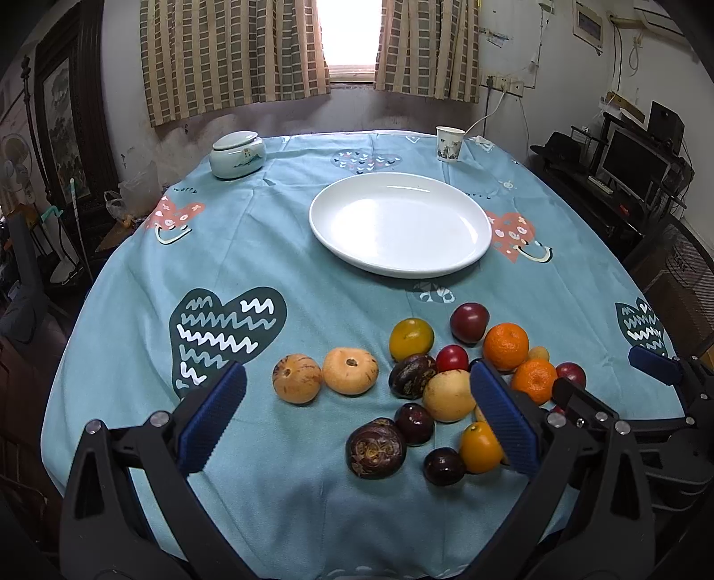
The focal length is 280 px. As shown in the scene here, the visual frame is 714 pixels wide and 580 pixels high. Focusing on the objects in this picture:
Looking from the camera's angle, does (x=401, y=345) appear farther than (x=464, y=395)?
Yes

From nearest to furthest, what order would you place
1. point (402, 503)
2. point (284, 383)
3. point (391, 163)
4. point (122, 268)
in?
1. point (402, 503)
2. point (284, 383)
3. point (122, 268)
4. point (391, 163)

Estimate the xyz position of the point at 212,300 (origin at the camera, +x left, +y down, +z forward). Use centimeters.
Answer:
(17.0, 1.9, 29.1)

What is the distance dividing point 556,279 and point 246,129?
132.0 centimetres

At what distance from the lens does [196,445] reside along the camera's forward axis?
0.063 metres

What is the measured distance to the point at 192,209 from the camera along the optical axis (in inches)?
17.13

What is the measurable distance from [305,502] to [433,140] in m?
0.833

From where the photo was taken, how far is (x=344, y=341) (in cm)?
25.8

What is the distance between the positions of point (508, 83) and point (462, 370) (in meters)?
1.437

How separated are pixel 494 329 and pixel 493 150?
26.79 inches

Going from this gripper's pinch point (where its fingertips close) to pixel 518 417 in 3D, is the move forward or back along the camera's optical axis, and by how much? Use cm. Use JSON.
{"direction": "back", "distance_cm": 6.1}

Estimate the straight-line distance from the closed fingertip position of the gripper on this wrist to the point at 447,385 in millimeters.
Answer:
96

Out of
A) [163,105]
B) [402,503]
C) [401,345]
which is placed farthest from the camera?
[163,105]

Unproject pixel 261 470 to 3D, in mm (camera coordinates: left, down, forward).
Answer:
(74, 145, 167)

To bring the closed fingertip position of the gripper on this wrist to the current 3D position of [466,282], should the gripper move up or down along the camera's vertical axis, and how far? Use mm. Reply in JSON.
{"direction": "up", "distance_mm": 36}

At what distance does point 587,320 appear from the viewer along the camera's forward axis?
0.860 ft

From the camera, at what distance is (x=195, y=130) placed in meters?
1.024

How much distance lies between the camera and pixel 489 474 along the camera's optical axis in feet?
0.520

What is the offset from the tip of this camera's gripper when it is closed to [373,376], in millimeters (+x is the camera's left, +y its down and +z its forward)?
(-14, 40, 80)

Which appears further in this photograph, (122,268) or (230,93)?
(230,93)

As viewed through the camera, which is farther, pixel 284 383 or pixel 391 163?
pixel 391 163

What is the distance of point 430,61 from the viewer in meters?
0.779

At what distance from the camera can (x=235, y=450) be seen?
0.178 meters

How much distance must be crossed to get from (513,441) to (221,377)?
0.107 meters

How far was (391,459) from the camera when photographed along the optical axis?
6.24 inches

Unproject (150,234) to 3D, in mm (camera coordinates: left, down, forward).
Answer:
(348, -83, 361)

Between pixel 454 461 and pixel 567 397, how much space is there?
91 millimetres
